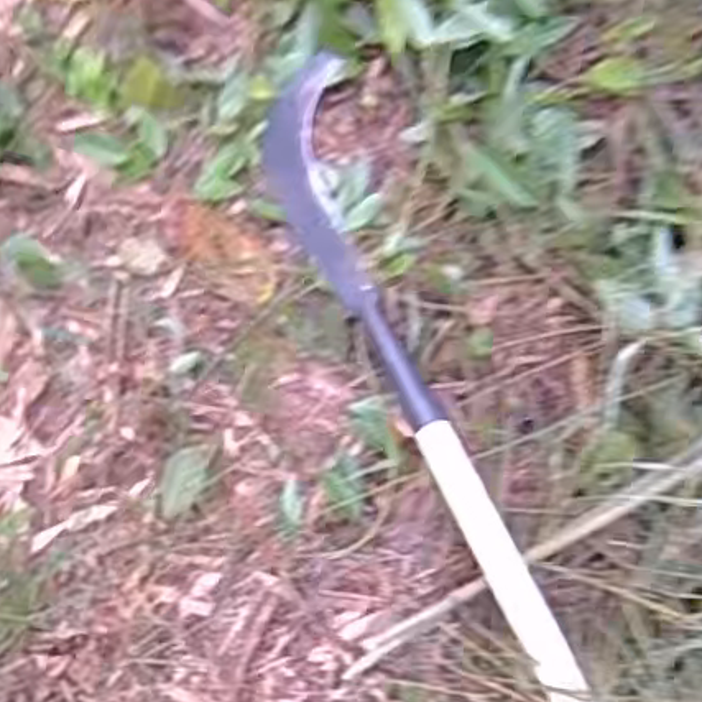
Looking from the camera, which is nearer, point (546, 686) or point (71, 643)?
point (546, 686)

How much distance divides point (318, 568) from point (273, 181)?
1.130 ft

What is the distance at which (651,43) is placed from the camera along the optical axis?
0.809m

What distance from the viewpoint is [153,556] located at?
0.797m

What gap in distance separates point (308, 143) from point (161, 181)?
0.134 meters

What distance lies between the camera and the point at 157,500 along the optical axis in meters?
0.798

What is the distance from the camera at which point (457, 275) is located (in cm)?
81.3

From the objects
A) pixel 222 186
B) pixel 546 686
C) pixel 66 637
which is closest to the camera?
pixel 546 686

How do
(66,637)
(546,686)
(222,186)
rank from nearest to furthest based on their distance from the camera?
(546,686) → (66,637) → (222,186)

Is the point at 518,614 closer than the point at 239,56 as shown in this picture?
Yes

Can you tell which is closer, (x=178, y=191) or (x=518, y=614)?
(x=518, y=614)

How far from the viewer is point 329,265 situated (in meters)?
0.842

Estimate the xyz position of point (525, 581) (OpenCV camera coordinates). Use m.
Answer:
(0.130, 0.171, 0.693)

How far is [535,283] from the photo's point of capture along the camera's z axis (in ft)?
2.725

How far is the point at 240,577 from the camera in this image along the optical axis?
0.793m

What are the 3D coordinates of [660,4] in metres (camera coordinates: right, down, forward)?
(0.251, -0.278, 0.809)

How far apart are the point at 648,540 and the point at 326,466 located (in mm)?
271

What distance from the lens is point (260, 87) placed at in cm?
88.1

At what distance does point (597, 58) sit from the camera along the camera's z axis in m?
0.824

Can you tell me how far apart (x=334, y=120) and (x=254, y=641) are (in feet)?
1.513

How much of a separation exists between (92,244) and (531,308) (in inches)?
15.38

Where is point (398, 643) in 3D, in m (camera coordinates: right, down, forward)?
(0.038, 0.234, 0.742)

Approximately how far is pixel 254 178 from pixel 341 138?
0.085m
